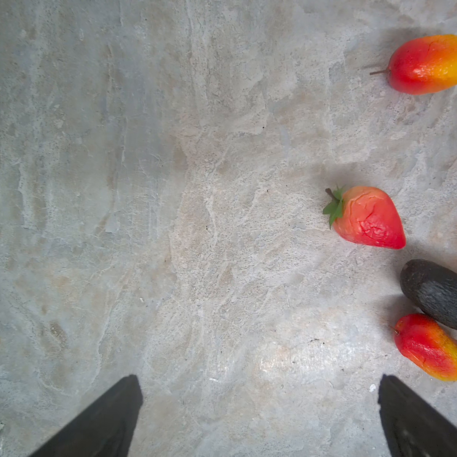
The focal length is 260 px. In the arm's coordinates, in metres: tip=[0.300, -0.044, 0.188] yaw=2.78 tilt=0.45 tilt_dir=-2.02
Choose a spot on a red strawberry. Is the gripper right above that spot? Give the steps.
Red strawberry: pixel (361, 210)
Going straight down, the gripper lands at: (254, 284)
Error right in the picture ~ 0.092 m
Error up in the picture ~ 0.068 m
Picture right, in the arm's axes = (cos(yaw), sin(yaw)) = (cos(2.78), sin(2.78)) = (-0.935, 0.354)
Picture up, in the arm's axes = (-sin(yaw), cos(yaw)) = (-0.354, -0.935)
Move = error right * picture right + error up * picture up = 0.092 * (-0.935, 0.354) + 0.068 * (-0.354, -0.935) = (-0.110, -0.031) m
New position = tip + move = (0.300, -0.044) + (-0.110, -0.031) = (0.190, -0.075) m
Distance to move = sqrt((-0.110)**2 + (-0.031)**2) = 0.114 m
Lined up (within 0.02 m)? 0.114 >= 0.02, so no
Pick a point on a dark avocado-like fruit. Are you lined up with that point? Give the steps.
Dark avocado-like fruit: pixel (443, 292)
Going straight down, the gripper lands at: (254, 284)
Error right in the picture ~ 0.176 m
Error up in the picture ~ -0.003 m
Picture right, in the arm's axes = (cos(yaw), sin(yaw)) = (cos(2.78), sin(2.78)) = (-0.935, 0.354)
Picture up, in the arm's axes = (-sin(yaw), cos(yaw)) = (-0.354, -0.935)
Move = error right * picture right + error up * picture up = 0.176 * (-0.935, 0.354) + (-0.003) * (-0.354, -0.935) = (-0.163, 0.065) m
New position = tip + move = (0.300, -0.044) + (-0.163, 0.065) = (0.137, 0.021) m
Distance to move = sqrt((-0.163)**2 + 0.065**2) = 0.175 m
Lined up (within 0.02 m)? 0.175 >= 0.02, so no
